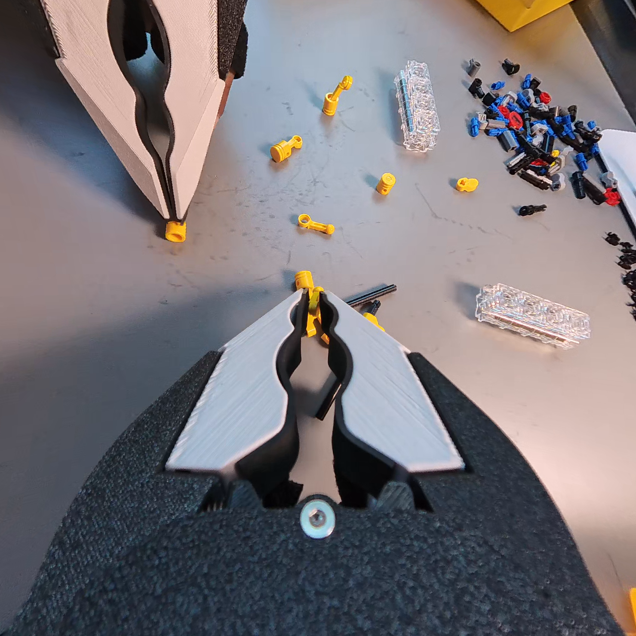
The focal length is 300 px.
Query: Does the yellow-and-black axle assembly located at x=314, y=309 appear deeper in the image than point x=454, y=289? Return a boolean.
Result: false
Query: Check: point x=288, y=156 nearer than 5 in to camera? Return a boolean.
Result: false
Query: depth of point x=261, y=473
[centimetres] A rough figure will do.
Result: About 7 cm from the camera.
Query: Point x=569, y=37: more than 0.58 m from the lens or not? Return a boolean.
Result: false
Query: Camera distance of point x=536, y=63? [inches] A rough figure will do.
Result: The camera is 12 in from point x=536, y=63.
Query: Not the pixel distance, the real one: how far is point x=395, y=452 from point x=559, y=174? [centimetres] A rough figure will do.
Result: Looks like 30 cm.
